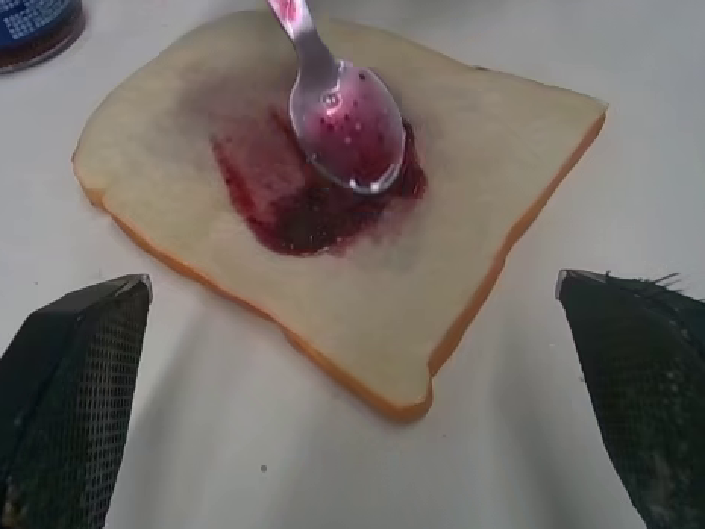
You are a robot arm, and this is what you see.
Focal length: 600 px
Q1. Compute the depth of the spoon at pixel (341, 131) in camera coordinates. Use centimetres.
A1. Somewhere near 15.6 centimetres.

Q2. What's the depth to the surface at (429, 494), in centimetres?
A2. That's 12.3 centimetres.

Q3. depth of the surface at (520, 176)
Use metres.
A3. Roughly 0.159 metres.

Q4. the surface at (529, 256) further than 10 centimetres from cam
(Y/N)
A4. Y.

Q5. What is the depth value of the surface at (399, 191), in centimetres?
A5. Its depth is about 15.7 centimetres.

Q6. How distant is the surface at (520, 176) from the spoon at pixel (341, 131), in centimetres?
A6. It comes to 4.8 centimetres.

